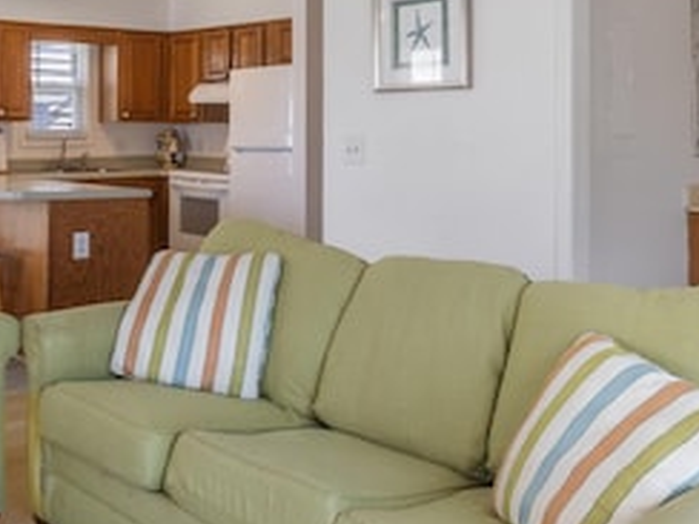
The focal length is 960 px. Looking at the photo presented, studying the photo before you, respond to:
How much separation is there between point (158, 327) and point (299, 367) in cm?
45

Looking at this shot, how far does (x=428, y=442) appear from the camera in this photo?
2.41m

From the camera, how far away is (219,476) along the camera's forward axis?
2.24 m

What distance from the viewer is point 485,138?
12.9ft

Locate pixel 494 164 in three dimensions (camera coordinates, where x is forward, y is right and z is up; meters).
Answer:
(3.91, 0.56, 0.40)

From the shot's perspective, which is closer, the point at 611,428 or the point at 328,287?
the point at 611,428

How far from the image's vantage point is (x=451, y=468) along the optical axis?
93.4 inches

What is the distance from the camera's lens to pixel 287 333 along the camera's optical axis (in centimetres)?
280

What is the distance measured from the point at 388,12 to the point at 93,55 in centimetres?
405

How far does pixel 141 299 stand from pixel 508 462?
1345mm

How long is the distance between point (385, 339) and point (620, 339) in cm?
62

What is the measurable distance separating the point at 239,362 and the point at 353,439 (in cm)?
45

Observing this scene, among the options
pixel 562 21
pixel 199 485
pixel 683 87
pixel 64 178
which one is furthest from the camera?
pixel 64 178

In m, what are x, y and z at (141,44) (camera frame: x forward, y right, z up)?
(7.52, -1.69, 1.77)

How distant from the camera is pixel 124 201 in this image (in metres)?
5.04

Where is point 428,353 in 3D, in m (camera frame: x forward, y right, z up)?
(2.49, 0.18, -0.22)

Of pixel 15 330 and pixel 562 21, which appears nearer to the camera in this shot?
pixel 15 330

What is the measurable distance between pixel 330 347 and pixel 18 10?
16.7 feet

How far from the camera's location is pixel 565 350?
7.28ft

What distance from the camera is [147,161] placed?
786 cm

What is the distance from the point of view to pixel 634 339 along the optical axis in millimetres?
2178

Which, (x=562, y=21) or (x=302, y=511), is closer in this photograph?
(x=302, y=511)

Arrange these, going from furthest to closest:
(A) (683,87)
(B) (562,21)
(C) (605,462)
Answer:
1. (A) (683,87)
2. (B) (562,21)
3. (C) (605,462)
